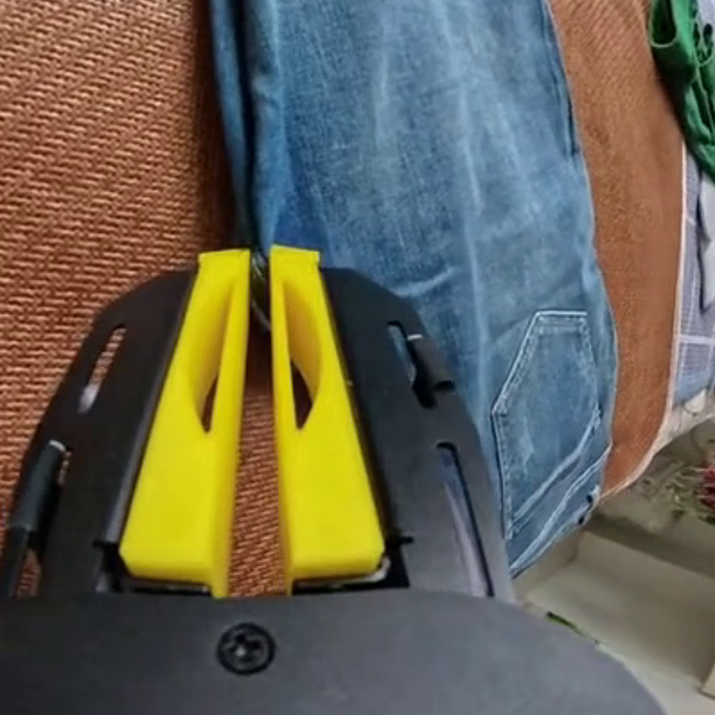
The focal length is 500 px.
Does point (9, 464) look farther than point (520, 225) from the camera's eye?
No

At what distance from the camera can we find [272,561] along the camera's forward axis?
21.8 centimetres

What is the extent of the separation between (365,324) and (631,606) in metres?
1.95

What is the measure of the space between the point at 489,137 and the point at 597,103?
216 millimetres

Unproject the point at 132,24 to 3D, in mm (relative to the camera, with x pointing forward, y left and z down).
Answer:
(135, 75, -112)

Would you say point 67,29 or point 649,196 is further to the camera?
point 649,196

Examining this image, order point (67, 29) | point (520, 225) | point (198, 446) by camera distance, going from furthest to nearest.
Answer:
1. point (520, 225)
2. point (67, 29)
3. point (198, 446)

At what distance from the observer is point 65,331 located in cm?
14.9

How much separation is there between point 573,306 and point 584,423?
0.325 ft

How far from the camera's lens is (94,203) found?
14.5 cm

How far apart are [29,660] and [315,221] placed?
0.17 metres

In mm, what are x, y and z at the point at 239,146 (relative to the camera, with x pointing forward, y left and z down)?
(165, 41, -74)

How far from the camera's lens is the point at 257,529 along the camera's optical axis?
0.21 meters

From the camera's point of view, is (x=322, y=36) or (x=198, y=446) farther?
(x=322, y=36)

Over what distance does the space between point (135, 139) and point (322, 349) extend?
0.367ft

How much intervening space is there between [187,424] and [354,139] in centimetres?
15.3

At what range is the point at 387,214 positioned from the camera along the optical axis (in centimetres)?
21.1

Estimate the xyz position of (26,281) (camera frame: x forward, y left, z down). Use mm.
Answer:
(137, 105, -21)

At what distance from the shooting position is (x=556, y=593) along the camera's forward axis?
1.73 meters

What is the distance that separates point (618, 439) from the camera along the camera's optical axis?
544 mm

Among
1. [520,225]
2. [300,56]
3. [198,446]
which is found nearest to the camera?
[198,446]

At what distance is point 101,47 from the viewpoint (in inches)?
5.18

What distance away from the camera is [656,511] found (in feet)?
5.13
